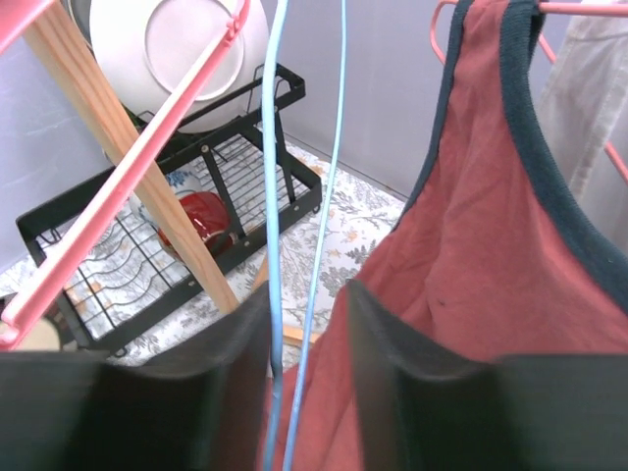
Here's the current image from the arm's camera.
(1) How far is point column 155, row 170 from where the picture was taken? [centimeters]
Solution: 29.5 centimeters
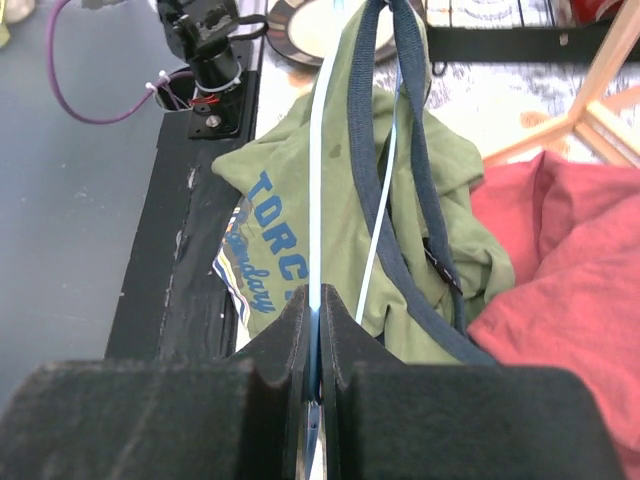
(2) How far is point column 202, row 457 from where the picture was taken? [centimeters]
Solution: 3.0 centimeters
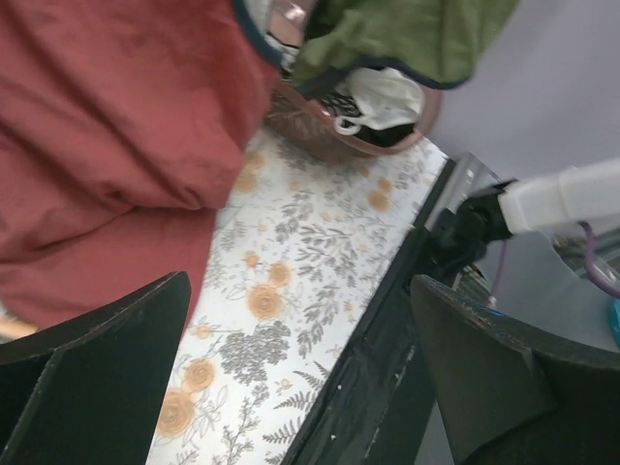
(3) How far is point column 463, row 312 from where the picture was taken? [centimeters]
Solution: 10.2 centimeters
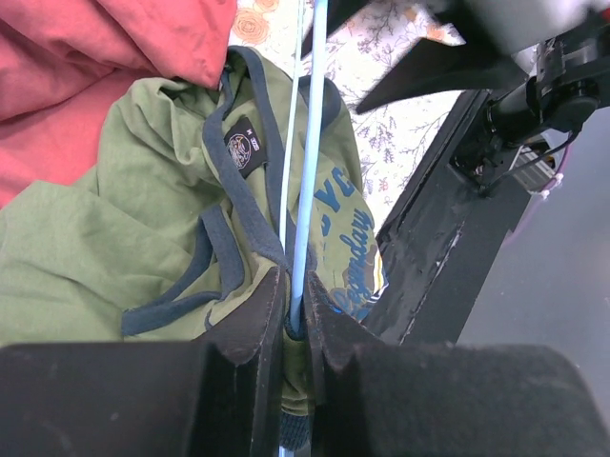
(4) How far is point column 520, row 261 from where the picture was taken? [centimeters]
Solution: 44.0 centimeters
